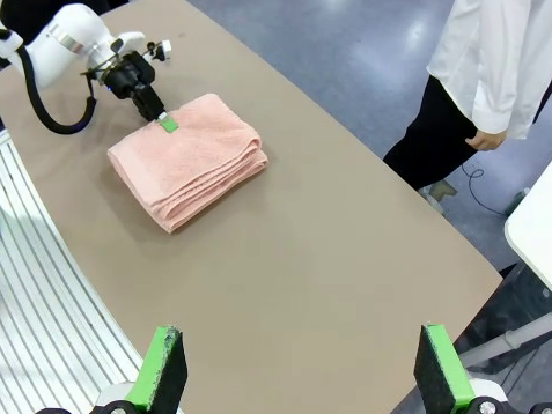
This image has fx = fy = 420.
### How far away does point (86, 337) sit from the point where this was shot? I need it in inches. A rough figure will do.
29 in

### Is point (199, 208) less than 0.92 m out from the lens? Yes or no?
yes

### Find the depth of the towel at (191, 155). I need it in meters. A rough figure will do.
0.75 m

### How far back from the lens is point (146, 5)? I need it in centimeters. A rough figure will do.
107 cm

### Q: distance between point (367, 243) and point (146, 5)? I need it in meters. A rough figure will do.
0.91 m

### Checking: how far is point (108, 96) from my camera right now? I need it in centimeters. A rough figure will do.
88 cm

